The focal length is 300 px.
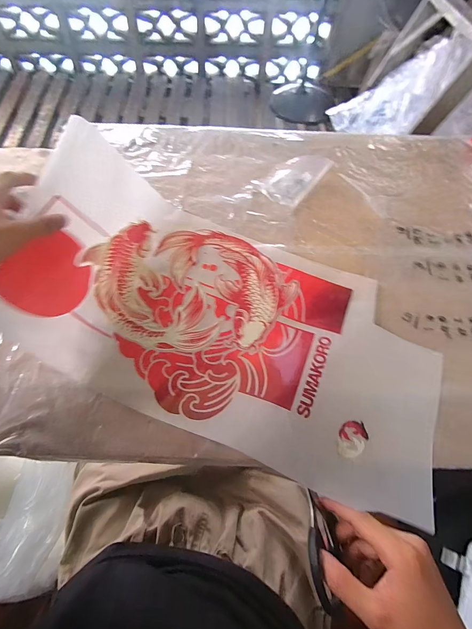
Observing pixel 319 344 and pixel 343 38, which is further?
pixel 343 38

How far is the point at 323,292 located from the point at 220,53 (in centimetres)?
242.3

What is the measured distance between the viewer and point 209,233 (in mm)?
442

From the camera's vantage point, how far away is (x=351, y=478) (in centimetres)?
30.4

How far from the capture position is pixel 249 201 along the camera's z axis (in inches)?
19.07

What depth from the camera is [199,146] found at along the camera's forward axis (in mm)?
533

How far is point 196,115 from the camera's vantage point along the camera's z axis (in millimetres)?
1930

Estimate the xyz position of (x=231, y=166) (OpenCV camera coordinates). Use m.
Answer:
(-0.010, -0.249, 0.520)

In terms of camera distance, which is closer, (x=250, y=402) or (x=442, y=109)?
(x=250, y=402)

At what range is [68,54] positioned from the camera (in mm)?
1950

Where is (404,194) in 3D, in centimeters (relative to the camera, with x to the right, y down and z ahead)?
(26.7, -19.1, 51.2)

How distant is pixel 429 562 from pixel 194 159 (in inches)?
23.07

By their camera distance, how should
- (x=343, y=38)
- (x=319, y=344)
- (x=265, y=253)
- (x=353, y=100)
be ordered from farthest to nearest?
(x=343, y=38), (x=353, y=100), (x=265, y=253), (x=319, y=344)

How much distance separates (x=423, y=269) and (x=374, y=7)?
2046 millimetres

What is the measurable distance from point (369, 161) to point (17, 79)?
2.57 metres

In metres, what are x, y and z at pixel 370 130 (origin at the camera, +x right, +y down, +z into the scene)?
(0.512, -0.703, 1.228)

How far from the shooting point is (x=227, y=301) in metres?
0.40

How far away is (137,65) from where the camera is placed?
2.06m

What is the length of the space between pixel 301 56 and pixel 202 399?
2516 millimetres

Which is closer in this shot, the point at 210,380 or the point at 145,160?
the point at 210,380

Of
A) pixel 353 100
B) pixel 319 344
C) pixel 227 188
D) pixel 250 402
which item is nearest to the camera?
pixel 250 402

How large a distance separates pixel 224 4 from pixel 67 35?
3.296ft

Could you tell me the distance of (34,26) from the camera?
1840mm
